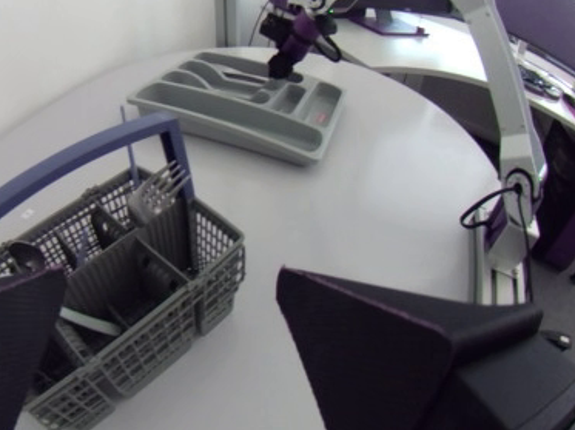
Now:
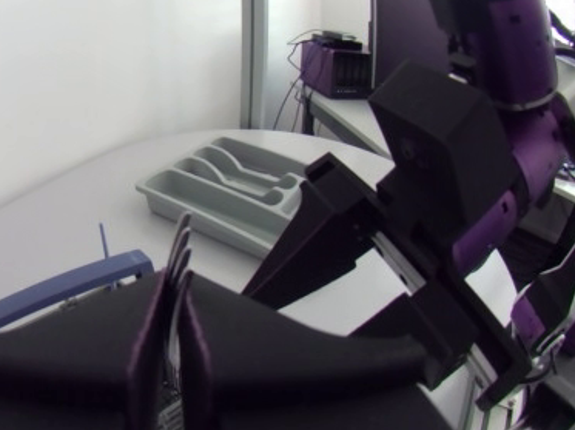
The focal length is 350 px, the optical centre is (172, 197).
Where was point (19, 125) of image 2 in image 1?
[3, 60]
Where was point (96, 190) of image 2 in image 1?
[86, 112]
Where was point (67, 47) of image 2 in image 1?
out of view
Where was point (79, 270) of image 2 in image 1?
[109, 130]
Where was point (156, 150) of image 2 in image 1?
[139, 71]
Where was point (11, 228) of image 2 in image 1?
[7, 158]
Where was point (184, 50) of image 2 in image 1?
out of view
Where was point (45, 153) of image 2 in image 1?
[31, 85]
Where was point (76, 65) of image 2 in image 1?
out of view
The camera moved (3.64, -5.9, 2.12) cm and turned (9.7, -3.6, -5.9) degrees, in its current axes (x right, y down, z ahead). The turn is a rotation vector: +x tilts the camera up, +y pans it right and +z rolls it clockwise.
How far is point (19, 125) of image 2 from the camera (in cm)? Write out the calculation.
In image 1: (3, 60)
Lens distortion: too large to triangulate
Estimated depth: about 69.6 cm
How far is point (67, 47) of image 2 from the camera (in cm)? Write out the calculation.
In image 1: out of view, so can't triangulate
Estimated depth: about 71.7 cm
